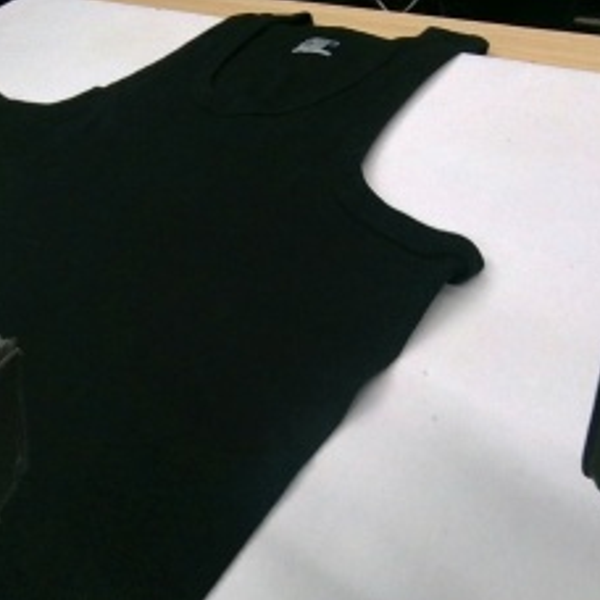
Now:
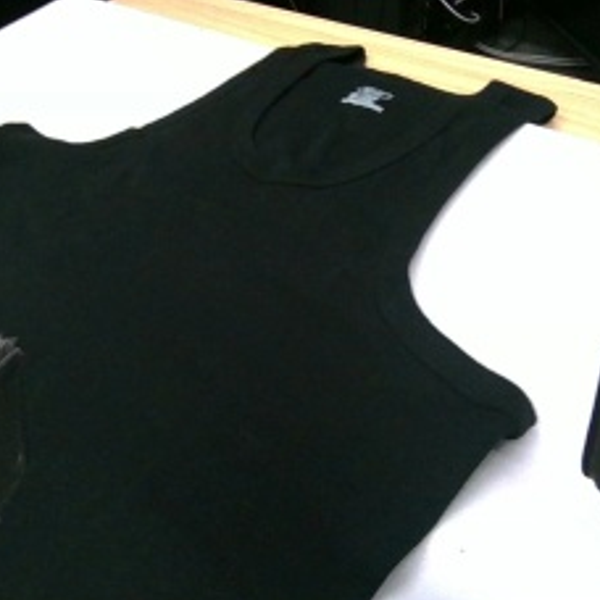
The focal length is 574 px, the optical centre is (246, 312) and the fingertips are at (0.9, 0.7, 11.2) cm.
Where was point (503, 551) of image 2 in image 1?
[462, 368]
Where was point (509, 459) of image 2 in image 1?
[461, 297]
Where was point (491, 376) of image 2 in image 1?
[439, 234]
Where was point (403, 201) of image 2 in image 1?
[354, 117]
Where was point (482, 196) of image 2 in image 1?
[426, 108]
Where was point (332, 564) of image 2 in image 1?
[306, 393]
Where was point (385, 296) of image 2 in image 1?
[341, 186]
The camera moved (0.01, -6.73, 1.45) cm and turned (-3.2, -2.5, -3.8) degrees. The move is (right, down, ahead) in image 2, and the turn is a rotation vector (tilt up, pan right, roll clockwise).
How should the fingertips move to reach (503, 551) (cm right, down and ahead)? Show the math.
Same point in image 1: (462, 368)
Lens distortion: small
Corrected for the turn = (462, 368) rotated by (3.2, 2.5, 3.8) degrees = (487, 352)
Disparity in y = 352 - 551 = -199 px
Pixels from centre = 352 - 312 = 40 px
Depth = (focal length * move down - pixels from centre * move ahead) / disparity = (574 * (-6.73) - 40 * 1.45) / (-199) = (-3863.02 - 58) / (-199) = -3921.02 / (-199) = 19.7 cm
Right of the camera = (x - centre x) * depth / focal length = (503 - 246) * 19.7 / 574 = 8.8 cm
Down from the camera = (y - centre y) * depth / focal length = (551 - 312) * 19.7 / 574 = 8.2 cm
Offset = (right, down, depth) - fingertips = (8.8, 8.2, 19.7) - (0.9, 0.7, 11.2) = (7.9, 7.5, 8.5) cm
Would closing now pinch that exact spot? no
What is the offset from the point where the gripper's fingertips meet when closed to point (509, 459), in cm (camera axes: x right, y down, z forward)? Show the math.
Same point in image 1: (461, 297)
Lens distortion: small
Corrected for the turn = (461, 297) rotated by (3.2, 2.5, 3.8) degrees = (492, 280)
Disparity in y = 280 - 459 = -179 px
Pixels from centre = 280 - 312 = -32 px
Depth = (focal length * move down - pixels from centre * move ahead) / disparity = (574 * (-6.73) - (-32) * 1.45) / (-179) = (-3863.02 - (-46.4)) / (-179) = -3816.62 / (-179) = 21.3 cm
Right of the camera = (x - centre x) * depth / focal length = (509 - 246) * 21.3 / 574 = 9.8 cm
Down from the camera = (y - centre y) * depth / focal length = (459 - 312) * 21.3 / 574 = 5.5 cm
Offset = (right, down, depth) - fingertips = (9.8, 5.5, 21.3) - (0.9, 0.7, 11.2) = (8.9, 4.8, 10.1) cm
Would closing now pinch that exact spot? no
